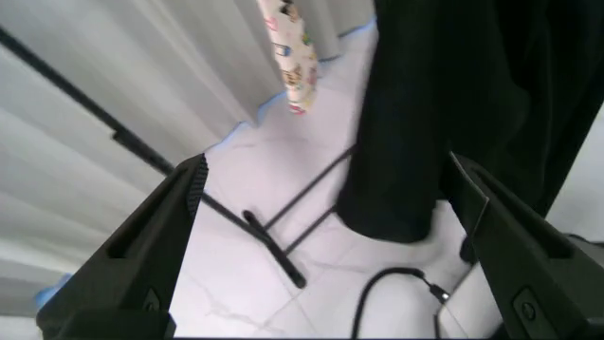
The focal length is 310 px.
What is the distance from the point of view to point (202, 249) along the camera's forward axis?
1278 mm

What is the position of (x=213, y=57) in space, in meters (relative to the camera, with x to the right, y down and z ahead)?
(-0.377, -0.481, 1.315)

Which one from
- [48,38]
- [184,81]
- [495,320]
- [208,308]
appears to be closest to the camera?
[495,320]

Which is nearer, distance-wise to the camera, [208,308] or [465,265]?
[465,265]

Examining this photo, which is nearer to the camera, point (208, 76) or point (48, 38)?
point (48, 38)

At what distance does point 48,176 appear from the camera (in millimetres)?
1151

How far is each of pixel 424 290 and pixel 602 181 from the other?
62.6 cm

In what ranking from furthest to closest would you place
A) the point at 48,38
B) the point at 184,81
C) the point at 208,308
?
1. the point at 184,81
2. the point at 208,308
3. the point at 48,38

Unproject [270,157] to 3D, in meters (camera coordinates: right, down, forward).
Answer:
(-0.144, -0.058, 1.427)

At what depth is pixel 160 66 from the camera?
120.7 centimetres

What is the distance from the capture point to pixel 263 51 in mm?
1471

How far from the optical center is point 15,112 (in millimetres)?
981

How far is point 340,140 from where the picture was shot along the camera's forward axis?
1344 mm

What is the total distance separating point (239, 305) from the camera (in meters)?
1.11

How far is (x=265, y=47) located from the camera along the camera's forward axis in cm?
145.4

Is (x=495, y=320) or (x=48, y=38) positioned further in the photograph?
(x=48, y=38)

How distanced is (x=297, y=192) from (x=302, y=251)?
254 millimetres

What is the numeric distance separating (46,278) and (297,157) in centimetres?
115.8

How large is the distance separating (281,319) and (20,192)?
104.0cm

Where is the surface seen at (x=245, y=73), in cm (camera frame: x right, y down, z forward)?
(-27.3, -46.2, 148.0)

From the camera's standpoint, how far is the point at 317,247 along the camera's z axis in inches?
44.54

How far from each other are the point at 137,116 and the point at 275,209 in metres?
0.68

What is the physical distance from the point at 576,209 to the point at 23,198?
1.85 m
